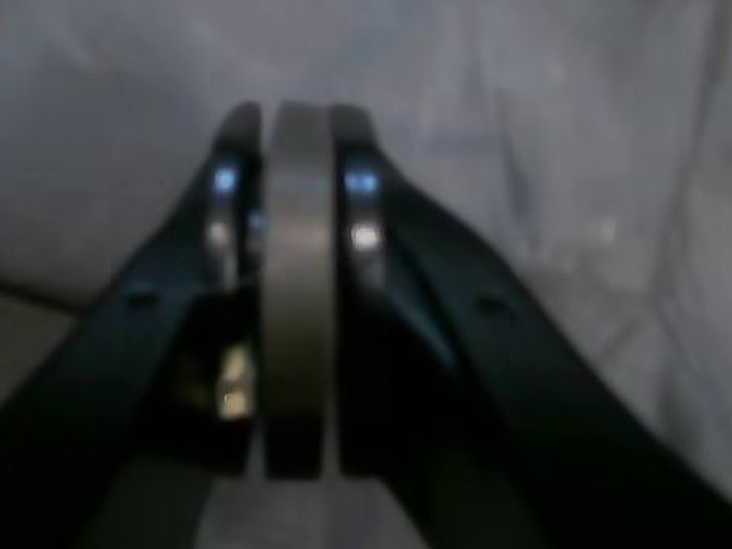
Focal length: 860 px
1. Could you estimate how far the point at (526, 518) is from the camera (cm)? Number only.
6.4
2. Let me know the depth of the point at (515, 212). [cm] Number only.
19.2
3. the point at (136, 357) further from lens than the point at (183, 133)
no
